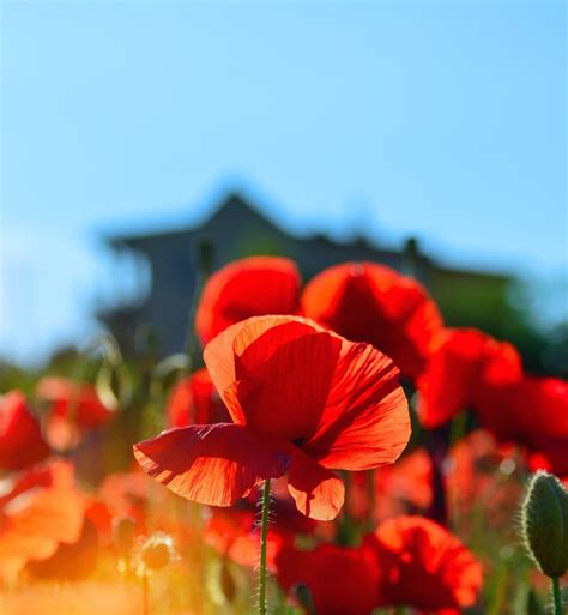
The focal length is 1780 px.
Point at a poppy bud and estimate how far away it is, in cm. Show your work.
Position in the image: (124, 535)
Edge pixels: (124, 517), (124, 556)
Apparent size = 556 - 517 = 39 px
Actual size ≈ 1.4 cm
Distance = focal length × actual size / apparent size = 1780 × 1.4 / 39 = 63.9 cm
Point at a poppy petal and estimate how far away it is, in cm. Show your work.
Position in the image: (212, 460)
Edge pixels: (137, 459), (289, 460)
Apparent size = √((289 - 137)² + (460 - 459)²) = 152 px
Actual size ≈ 4.8 cm
Distance = focal length × actual size / apparent size = 1780 × 4.8 / 152 = 56.2 cm
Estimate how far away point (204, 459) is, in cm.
56.4
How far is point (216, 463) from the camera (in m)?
0.564
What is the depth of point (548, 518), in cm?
55.8
